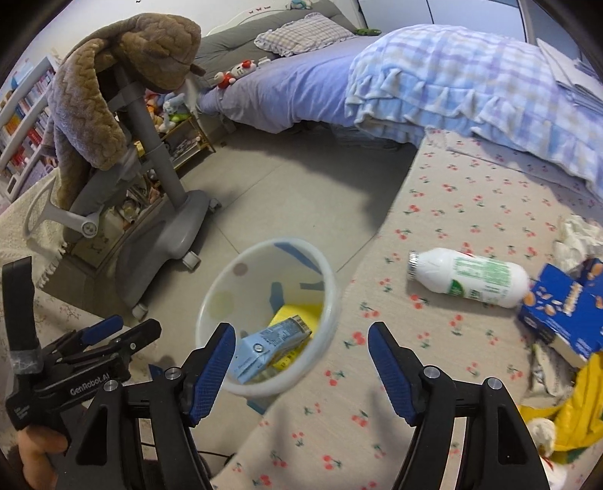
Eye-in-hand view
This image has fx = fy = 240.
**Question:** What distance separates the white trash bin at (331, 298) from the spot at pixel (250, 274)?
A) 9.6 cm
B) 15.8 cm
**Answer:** B

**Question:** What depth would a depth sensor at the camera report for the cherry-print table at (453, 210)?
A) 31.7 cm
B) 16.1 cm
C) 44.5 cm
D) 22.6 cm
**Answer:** D

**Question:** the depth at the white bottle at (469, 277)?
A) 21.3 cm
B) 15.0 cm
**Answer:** B

